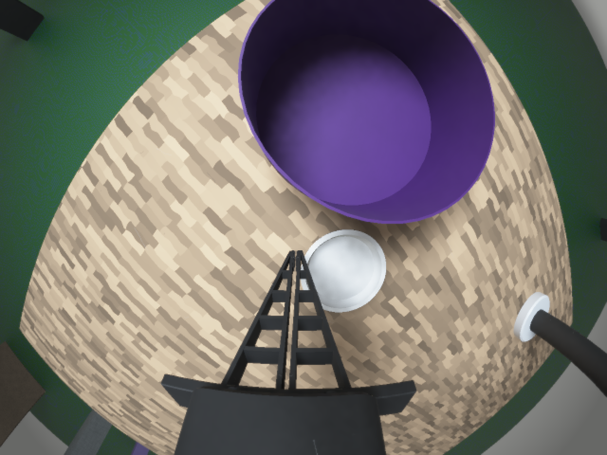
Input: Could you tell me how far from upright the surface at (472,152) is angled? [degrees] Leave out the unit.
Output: 0
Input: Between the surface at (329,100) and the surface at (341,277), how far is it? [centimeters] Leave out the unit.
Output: 16.5
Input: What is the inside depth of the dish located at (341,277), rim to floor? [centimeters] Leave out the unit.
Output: 1.1
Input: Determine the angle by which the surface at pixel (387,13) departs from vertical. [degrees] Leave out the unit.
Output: 0
